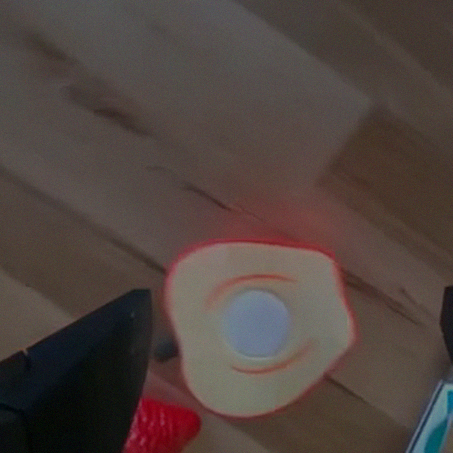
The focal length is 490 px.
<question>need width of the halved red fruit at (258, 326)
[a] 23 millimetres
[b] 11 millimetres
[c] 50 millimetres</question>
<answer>c</answer>
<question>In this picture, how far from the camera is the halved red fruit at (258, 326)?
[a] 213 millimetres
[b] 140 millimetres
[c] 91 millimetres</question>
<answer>b</answer>
